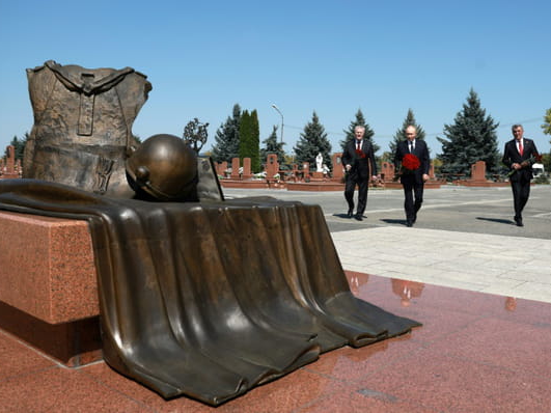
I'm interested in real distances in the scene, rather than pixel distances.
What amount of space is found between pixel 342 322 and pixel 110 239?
1552mm

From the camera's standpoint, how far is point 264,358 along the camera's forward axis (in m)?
2.67

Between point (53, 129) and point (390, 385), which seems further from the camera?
point (53, 129)

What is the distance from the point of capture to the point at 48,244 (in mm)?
2499

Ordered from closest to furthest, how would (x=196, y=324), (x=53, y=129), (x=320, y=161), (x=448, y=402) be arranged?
1. (x=448, y=402)
2. (x=196, y=324)
3. (x=53, y=129)
4. (x=320, y=161)

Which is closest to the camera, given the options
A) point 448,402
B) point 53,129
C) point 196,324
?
point 448,402

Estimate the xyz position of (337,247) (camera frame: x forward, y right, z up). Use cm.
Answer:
(718, 85, -56)

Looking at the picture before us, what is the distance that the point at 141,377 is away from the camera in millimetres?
2379

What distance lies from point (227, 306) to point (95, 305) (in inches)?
28.9

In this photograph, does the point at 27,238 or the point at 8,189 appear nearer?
the point at 27,238

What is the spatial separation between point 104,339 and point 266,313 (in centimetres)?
97

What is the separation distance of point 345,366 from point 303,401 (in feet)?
1.66

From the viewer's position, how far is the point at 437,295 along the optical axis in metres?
4.47

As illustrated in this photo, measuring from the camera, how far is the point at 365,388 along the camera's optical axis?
2479mm

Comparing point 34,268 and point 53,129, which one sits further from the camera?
point 53,129

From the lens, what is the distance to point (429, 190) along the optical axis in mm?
31230

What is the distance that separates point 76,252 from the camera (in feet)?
8.46

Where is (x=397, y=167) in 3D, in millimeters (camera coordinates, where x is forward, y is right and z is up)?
(12601, 2914, 927)

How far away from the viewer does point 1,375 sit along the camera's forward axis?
251 centimetres

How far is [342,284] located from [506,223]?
27.4 feet

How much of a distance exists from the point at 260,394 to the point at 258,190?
26.4 m

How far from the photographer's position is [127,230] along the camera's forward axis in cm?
265

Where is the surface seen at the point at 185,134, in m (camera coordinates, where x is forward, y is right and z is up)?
(4.56, -0.79, 0.63)
